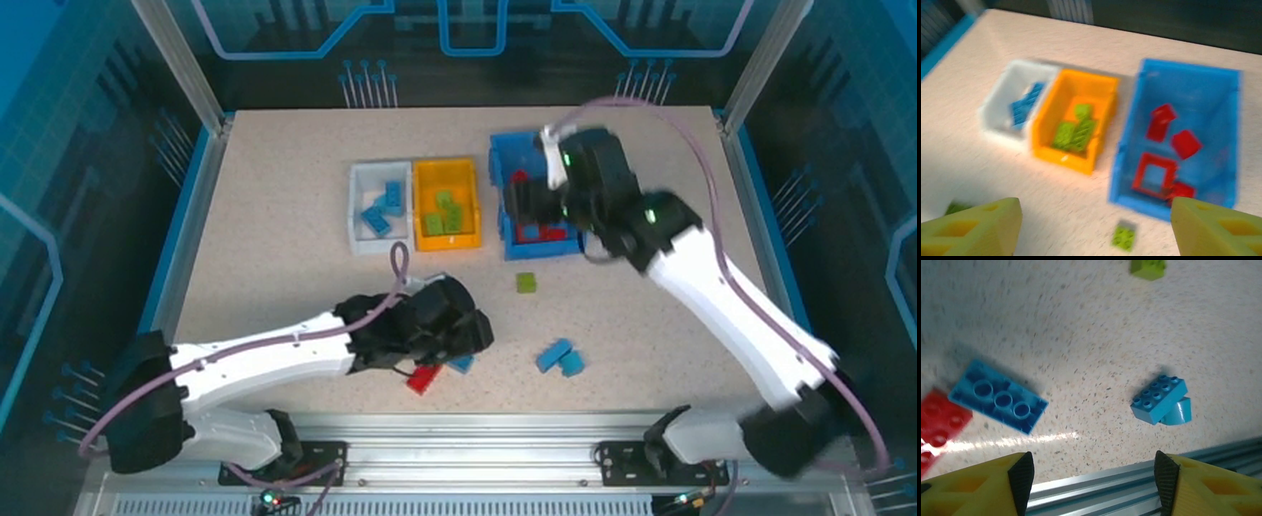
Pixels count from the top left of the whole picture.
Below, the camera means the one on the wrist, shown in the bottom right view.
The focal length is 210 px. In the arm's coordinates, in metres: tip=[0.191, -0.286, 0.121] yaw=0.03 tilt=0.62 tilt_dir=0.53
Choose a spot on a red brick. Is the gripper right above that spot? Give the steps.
Red brick: at (937, 426)
Where the gripper would land: (1034, 410)
Offset right in the image ≈ -0.066 m
Offset up in the image ≈ 0.000 m
Image right, in the arm's axes = (cos(yaw), sin(yaw)) = (cos(0.03), sin(0.03)) = (1.000, 0.030)
Image up, in the arm's axes = (-sin(yaw), cos(yaw)) = (-0.030, 1.000)
Move = offset right × image right + offset up × image up = -0.066 × (1.000, 0.030) + 0.000 × (-0.030, 1.000) = (-0.066, -0.002) m
New position = tip + move = (0.191, -0.286) + (-0.066, -0.002) = (0.125, -0.288) m
Distance to move = √((-0.066)² + (-0.002)²) = 0.066 m
Lined up (within 0.02 m)? 0.066 ≥ 0.02, so no
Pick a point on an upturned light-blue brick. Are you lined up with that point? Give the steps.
Upturned light-blue brick: at (998, 397)
Where the gripper would land: (1034, 410)
Offset right in the image ≈ -0.027 m
Offset up in the image ≈ 0.015 m
Image right, in the arm's axes = (cos(yaw), sin(yaw)) = (cos(0.03), sin(0.03)) = (1.000, 0.030)
Image up, in the arm's axes = (-sin(yaw), cos(yaw)) = (-0.030, 1.000)
Move = offset right × image right + offset up × image up = -0.027 × (1.000, 0.030) + 0.015 × (-0.030, 1.000) = (-0.027, 0.014) m
New position = tip + move = (0.191, -0.286) + (-0.027, 0.014) = (0.164, -0.272) m
Distance to move = √((-0.027)² + 0.014²) = 0.030 m
Lined up (within 0.02 m)? 0.030 ≥ 0.02, so no
